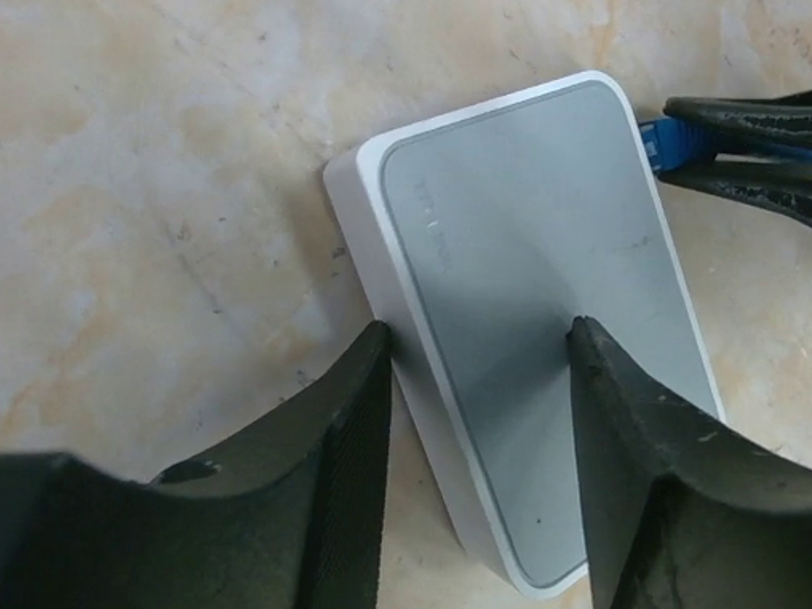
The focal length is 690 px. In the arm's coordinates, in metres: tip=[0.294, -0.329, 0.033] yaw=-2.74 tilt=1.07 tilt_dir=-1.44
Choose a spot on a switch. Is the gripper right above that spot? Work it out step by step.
Switch: at (518, 216)
Where the gripper would land: (487, 337)
Gap right in the image ≈ 0.004 m
Gap up in the image ≈ 0.025 m
Image right, in the arm's axes = (cos(yaw), sin(yaw)) = (cos(-2.74), sin(-2.74)) = (-0.920, -0.391)
Image up, in the arm's axes = (-sin(yaw), cos(yaw)) = (0.391, -0.920)
Move = gap right × image right + gap up × image up = 0.004 × (-0.920, -0.391) + 0.025 × (0.391, -0.920) = (0.006, -0.025) m
Goal = tip + move = (0.294, -0.329) + (0.006, -0.025) = (0.300, -0.354) m
Length of the move = √(0.006² + (-0.025)²) = 0.026 m
Lined up (within 0.02 m)? 0.026 ≥ 0.02, so no
